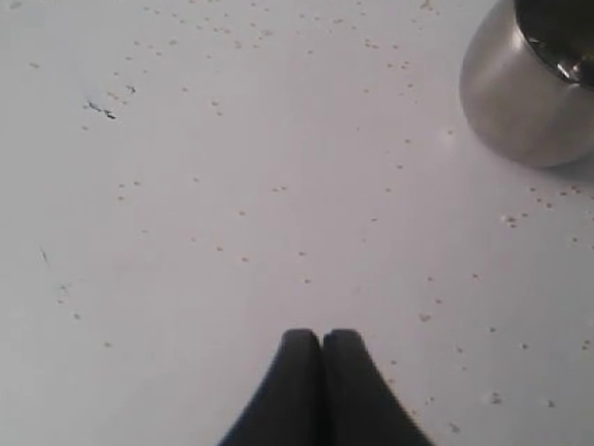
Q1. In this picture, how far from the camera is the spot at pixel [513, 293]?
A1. 11.3in

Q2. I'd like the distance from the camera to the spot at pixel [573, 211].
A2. 11.9in

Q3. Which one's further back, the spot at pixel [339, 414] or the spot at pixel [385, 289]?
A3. The spot at pixel [385, 289]

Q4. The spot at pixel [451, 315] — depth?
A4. 11.1in

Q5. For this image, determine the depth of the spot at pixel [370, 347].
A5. 10.8in

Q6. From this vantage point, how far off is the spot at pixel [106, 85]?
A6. 12.0in

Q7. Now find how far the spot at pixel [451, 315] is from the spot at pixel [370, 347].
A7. 1.4in

